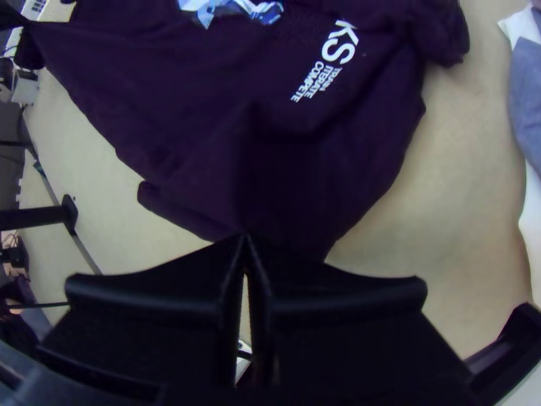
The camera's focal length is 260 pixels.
How much distance separates the camera from the point at (340, 213)?
a: 0.09 m
b: 0.63 m
c: 0.17 m
d: 0.33 m
c
Is the gap between the camera and the point at (406, 227) smaller than 0.1 m?
a: No
b: Yes
a
Range to the point at (246, 40)?
a: 0.41 m
b: 0.20 m
b
Need depth of the point at (147, 59) from the camera.
a: 0.22 m
b: 0.12 m
c: 0.07 m
a
Distance of the point at (370, 65) from the lens?
a: 0.15 m
b: 0.10 m
c: 0.33 m
d: 0.22 m
a
distance from the point at (147, 59) to the point at (340, 213)?
a: 0.24 m
b: 0.39 m
a
